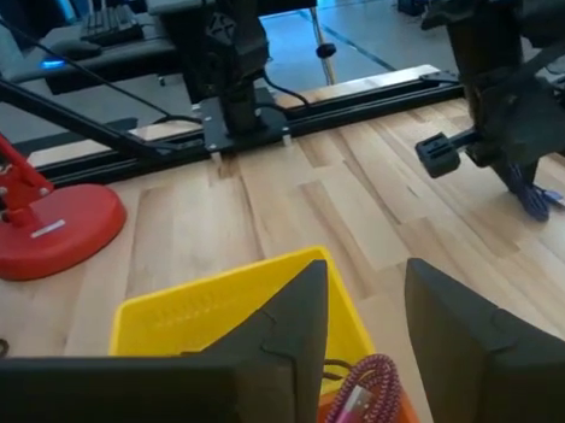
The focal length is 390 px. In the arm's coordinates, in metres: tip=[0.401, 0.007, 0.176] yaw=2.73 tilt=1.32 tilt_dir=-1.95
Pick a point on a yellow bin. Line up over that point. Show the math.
Yellow bin: at (172, 321)
Spot straight below the gripper: below the image
Offset right in the image ≈ -0.144 m
Offset up in the image ≈ 0.104 m
Image right, in the arm's axes = (cos(yaw), sin(yaw)) = (cos(2.73), sin(2.73)) = (-0.916, 0.400)
Image up, in the arm's axes = (-sin(yaw), cos(yaw)) = (-0.400, -0.916)
Move = offset right × image right + offset up × image up = -0.144 × (-0.916, 0.400) + 0.104 × (-0.400, -0.916) = (0.090, -0.153) m
New position = tip + move = (0.401, 0.007) + (0.090, -0.153) = (0.491, -0.146) m
Distance to move = √(0.090² + (-0.153)²) = 0.178 m
Lined up to begin with (within 0.02 m)? 0.178 ≥ 0.02, so no
